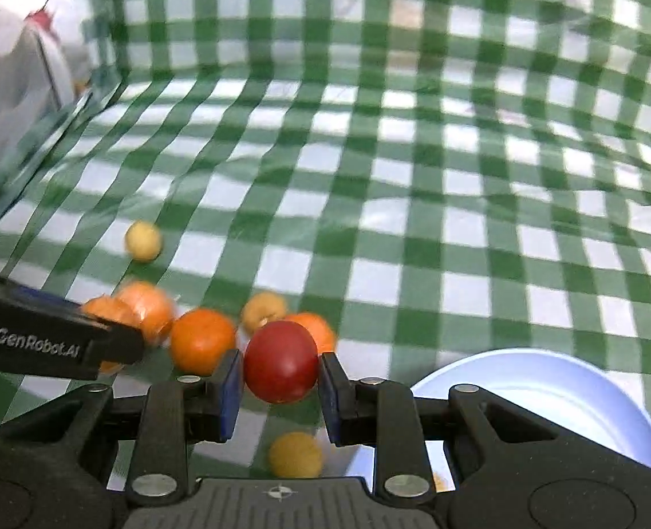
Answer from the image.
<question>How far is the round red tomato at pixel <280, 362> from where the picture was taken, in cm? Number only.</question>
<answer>13.5</answer>
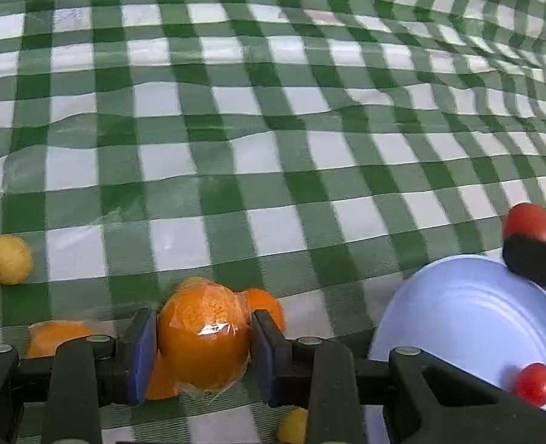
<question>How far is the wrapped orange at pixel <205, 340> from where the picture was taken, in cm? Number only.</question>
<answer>13.3</answer>
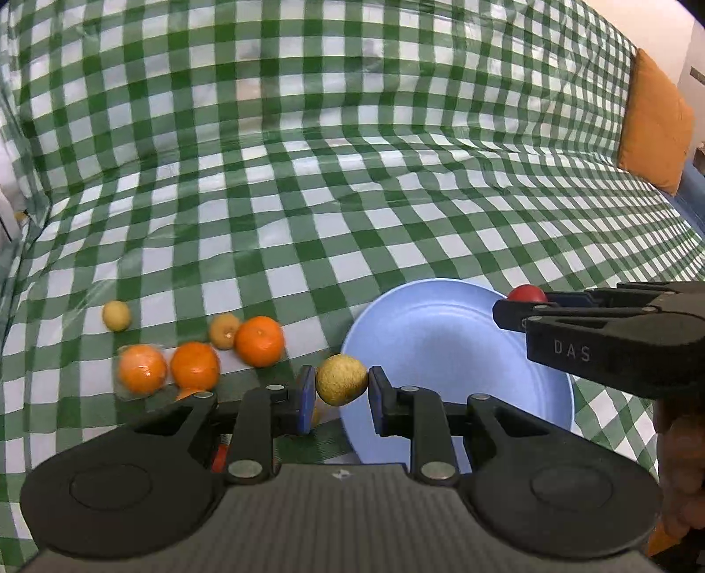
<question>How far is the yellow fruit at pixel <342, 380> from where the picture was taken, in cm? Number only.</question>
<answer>14.0</answer>
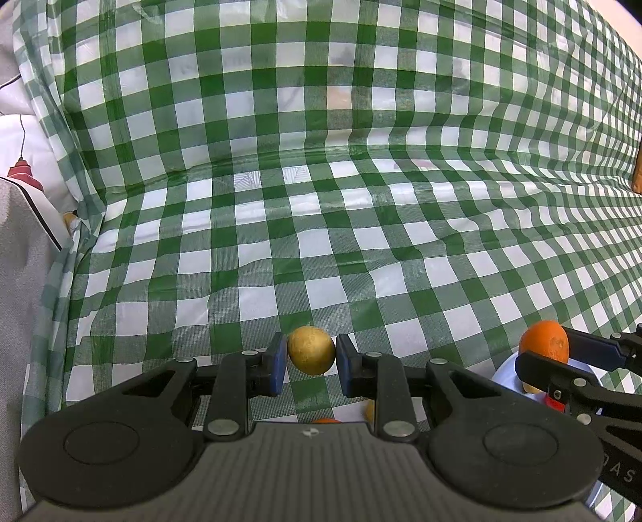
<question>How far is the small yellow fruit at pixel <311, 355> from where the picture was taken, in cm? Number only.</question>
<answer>13.2</answer>
